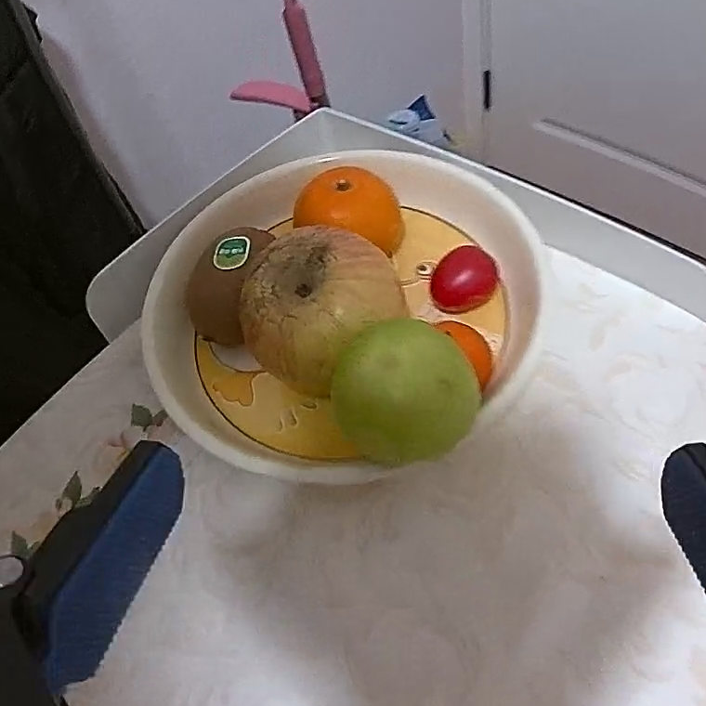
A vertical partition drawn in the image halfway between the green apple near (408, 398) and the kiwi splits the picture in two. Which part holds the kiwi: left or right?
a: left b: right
a
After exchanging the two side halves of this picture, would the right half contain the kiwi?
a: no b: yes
b
